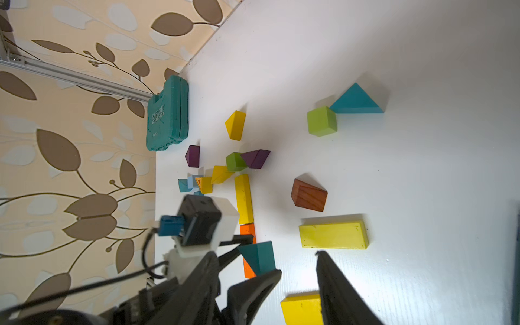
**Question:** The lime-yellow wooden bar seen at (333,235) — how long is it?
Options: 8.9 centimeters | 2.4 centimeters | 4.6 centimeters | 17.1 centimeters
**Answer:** 8.9 centimeters

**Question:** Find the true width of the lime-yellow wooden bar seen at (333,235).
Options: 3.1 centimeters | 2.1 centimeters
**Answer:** 3.1 centimeters

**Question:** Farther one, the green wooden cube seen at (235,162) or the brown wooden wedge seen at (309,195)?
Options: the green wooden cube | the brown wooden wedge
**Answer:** the green wooden cube

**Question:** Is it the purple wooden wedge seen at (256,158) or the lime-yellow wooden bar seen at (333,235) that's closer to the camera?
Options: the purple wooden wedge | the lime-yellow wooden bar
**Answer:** the lime-yellow wooden bar

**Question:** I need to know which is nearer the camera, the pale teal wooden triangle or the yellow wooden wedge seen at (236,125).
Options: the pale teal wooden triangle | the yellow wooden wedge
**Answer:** the pale teal wooden triangle

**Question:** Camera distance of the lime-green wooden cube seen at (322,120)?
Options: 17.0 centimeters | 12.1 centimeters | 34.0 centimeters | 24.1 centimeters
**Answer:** 24.1 centimeters

